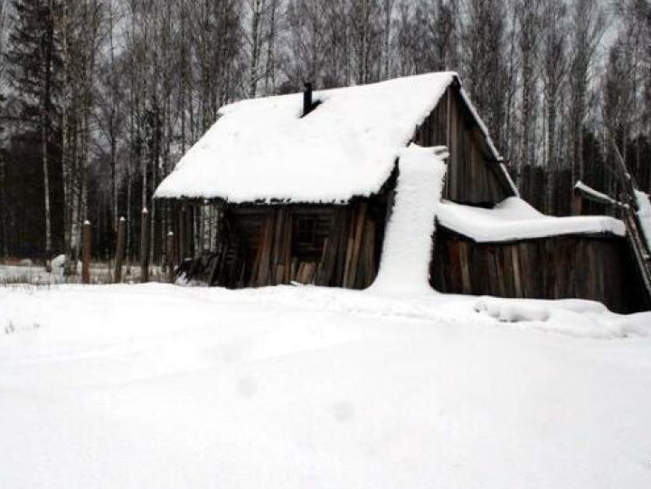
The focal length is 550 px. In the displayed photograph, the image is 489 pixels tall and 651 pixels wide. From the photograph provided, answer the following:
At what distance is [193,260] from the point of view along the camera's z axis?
48.9ft

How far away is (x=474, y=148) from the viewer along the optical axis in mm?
15131

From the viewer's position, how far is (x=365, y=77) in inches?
871

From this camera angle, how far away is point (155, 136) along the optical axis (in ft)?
84.0

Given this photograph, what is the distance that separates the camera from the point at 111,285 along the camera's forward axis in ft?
36.0

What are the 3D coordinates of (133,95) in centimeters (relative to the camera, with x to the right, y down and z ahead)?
(-825, -640, 2414)

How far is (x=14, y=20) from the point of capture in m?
23.5

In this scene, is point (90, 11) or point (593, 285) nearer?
point (593, 285)

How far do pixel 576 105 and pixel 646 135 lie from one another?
13384 millimetres

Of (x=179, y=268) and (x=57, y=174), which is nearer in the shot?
(x=179, y=268)

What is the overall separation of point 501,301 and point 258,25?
15.6m

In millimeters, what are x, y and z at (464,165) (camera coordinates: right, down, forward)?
(3695, -2105, 14636)

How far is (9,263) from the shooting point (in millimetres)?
25006

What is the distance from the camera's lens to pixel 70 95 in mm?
18853

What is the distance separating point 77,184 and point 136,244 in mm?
18002

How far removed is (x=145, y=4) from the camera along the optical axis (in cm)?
2272

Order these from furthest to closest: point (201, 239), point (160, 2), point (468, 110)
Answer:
1. point (160, 2)
2. point (201, 239)
3. point (468, 110)

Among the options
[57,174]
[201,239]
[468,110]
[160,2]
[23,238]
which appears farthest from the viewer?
[23,238]

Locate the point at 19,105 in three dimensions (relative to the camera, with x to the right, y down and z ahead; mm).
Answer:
(-15015, -6820, 27761)

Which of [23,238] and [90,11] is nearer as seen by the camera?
[90,11]

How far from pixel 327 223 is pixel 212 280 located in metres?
3.36

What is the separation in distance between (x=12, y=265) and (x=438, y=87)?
19.2 metres

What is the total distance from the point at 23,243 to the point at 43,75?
19652 millimetres
